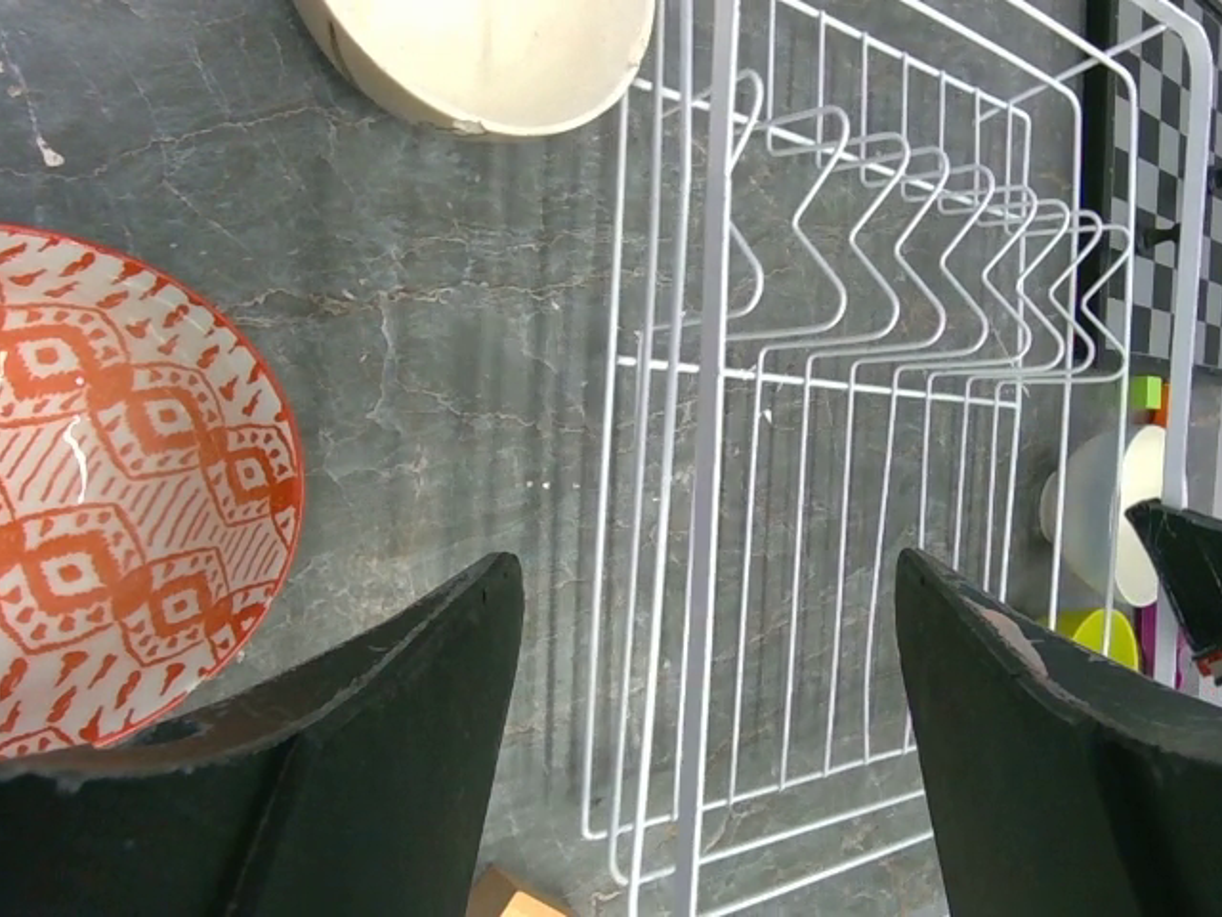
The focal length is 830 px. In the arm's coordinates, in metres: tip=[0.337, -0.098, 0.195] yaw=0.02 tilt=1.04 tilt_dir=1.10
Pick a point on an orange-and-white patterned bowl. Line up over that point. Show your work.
Orange-and-white patterned bowl: at (98, 463)
Spot straight below the gripper: (387, 510)
Error right in the picture ~ -0.085 m
Error up in the picture ~ 0.019 m
Picture right, in the arm's axes = (cos(yaw), sin(yaw)) = (cos(0.02), sin(0.02)) = (1.000, 0.020)
Picture up, in the arm's axes = (-sin(yaw), cos(yaw)) = (-0.020, 1.000)
Move = error right * picture right + error up * picture up = -0.085 * (1.000, 0.020) + 0.019 * (-0.020, 1.000) = (-0.085, 0.017) m
Goal = tip + move = (0.337, -0.098) + (-0.085, 0.017) = (0.252, -0.081) m
Distance to move = sqrt((-0.085)**2 + 0.017**2) = 0.087 m
Lined up already (within 0.02 m)? 0.087 >= 0.02, so no
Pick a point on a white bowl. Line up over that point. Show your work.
White bowl: at (508, 67)
Spot straight below the gripper: (387, 510)
Error right in the picture ~ 0.029 m
Error up in the picture ~ 0.150 m
Picture right, in the arm's axes = (cos(yaw), sin(yaw)) = (cos(0.02), sin(0.02)) = (1.000, 0.020)
Picture up, in the arm's axes = (-sin(yaw), cos(yaw)) = (-0.020, 1.000)
Move = error right * picture right + error up * picture up = 0.029 * (1.000, 0.020) + 0.150 * (-0.020, 1.000) = (0.026, 0.151) m
Goal = tip + move = (0.337, -0.098) + (0.026, 0.151) = (0.363, 0.053) m
Distance to move = sqrt(0.026**2 + 0.151**2) = 0.153 m
Lined up already (within 0.02 m)? 0.153 >= 0.02, so no
